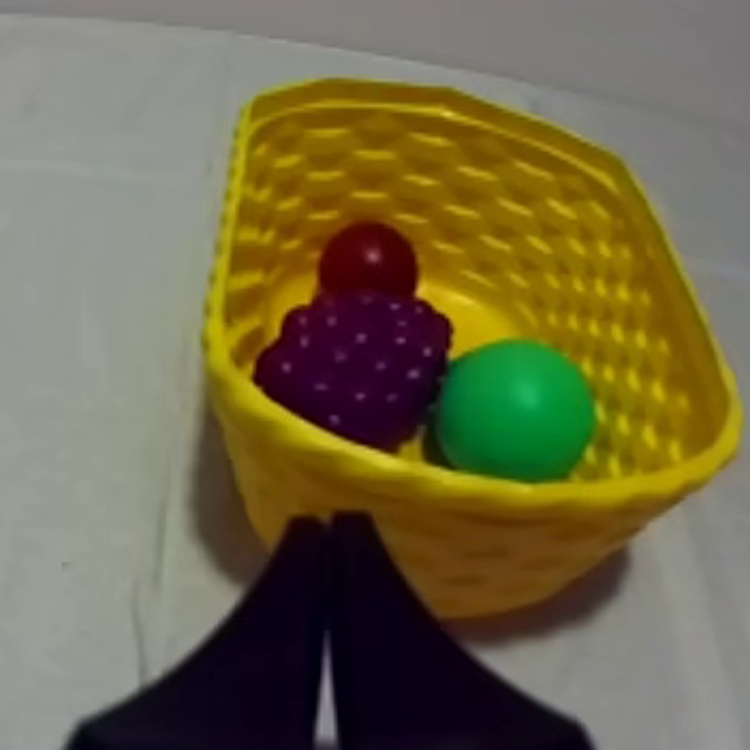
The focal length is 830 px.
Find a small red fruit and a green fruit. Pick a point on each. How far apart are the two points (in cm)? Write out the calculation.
Small red fruit: pixel (370, 259), depth: about 38.4 cm
Green fruit: pixel (513, 402), depth: about 31.7 cm
Gap in the image plane: about 8.3 cm
Depth gap = 38.4 - 31.7 = 6.7 cm
Straight-line distance = sqrt(gap in the image plane^2 + depth gap^2) = sqrt(8.3^2 + 6.7^2) = 10.7 cm
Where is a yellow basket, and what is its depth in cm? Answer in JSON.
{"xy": [513, 204], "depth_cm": 40.1}
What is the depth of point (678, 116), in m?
0.679
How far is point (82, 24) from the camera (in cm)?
57.7
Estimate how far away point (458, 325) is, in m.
0.417
